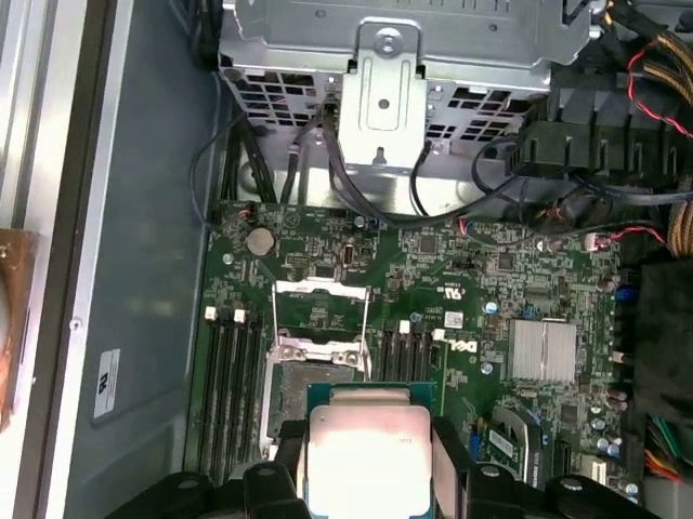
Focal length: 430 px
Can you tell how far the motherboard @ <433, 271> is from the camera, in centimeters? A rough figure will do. Around 32cm.
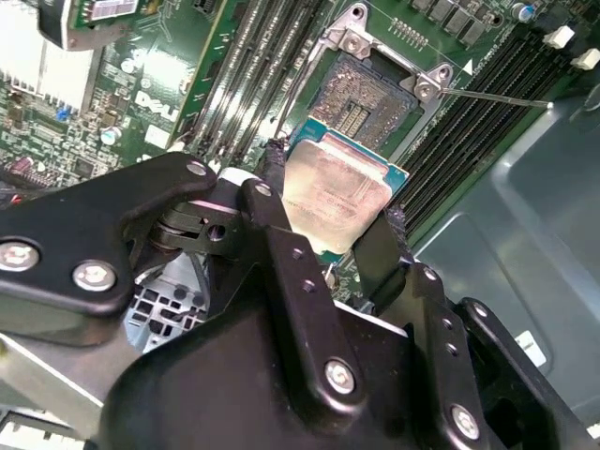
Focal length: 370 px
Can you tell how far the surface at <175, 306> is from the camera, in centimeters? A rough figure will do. Around 31cm.
